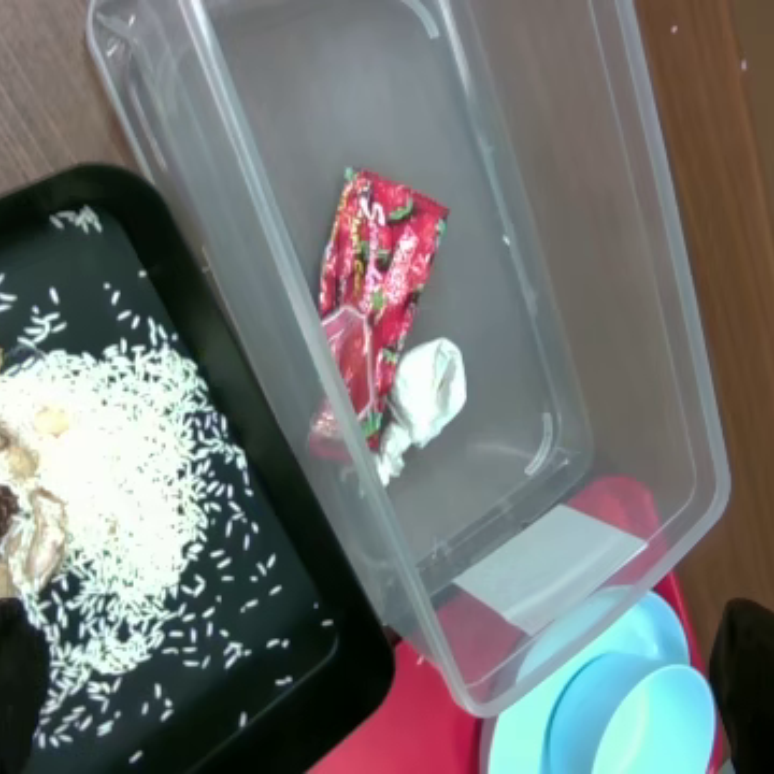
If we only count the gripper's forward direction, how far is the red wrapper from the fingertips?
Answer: 26.5 centimetres
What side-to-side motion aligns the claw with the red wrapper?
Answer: right 0.5 centimetres
